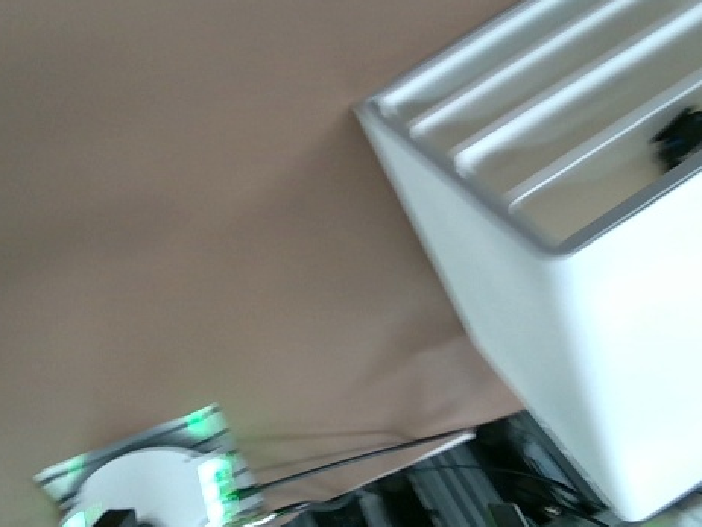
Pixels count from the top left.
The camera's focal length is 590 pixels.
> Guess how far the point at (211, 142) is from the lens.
around 496 millimetres
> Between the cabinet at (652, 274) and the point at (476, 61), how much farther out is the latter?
around 192 millimetres
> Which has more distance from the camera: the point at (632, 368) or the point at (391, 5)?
the point at (391, 5)
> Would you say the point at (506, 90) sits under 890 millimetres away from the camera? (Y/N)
Y
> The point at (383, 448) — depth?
around 800 millimetres
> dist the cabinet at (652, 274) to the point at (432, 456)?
around 693 millimetres
